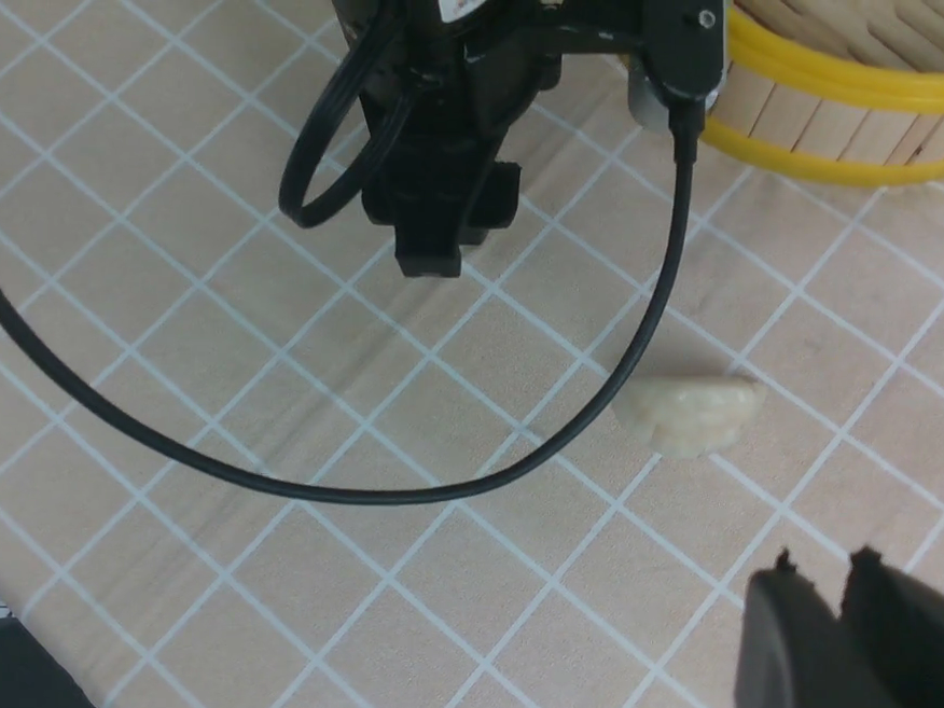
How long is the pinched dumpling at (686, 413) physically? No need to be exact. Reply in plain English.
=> It's about 53 millimeters long.
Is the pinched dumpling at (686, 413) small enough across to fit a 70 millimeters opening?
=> yes
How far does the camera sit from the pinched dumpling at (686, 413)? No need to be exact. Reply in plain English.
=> I'd say 374 millimeters.
